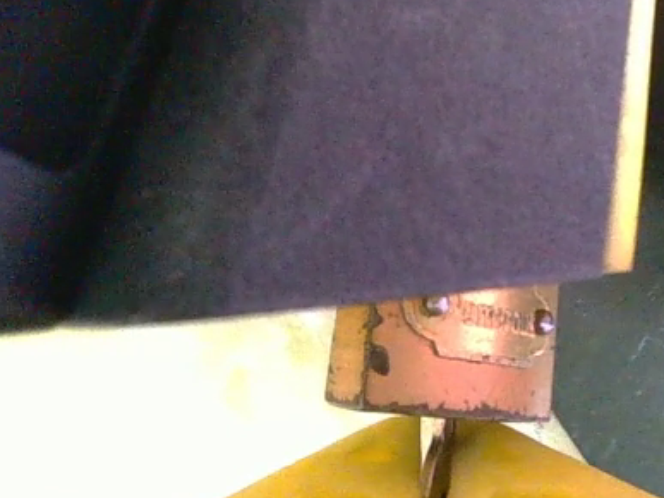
dist the padlock near (443, 359) to the key near (433, 449) (cm)? Return JSON.
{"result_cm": 2.0}
dist pixel (438, 76) to the wide black slab near (386, 36) (cm)? Return JSON.
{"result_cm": 0.4}
dist pixel (409, 461) to pixel (392, 352) (cm)? Return JSON.
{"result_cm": 1.8}
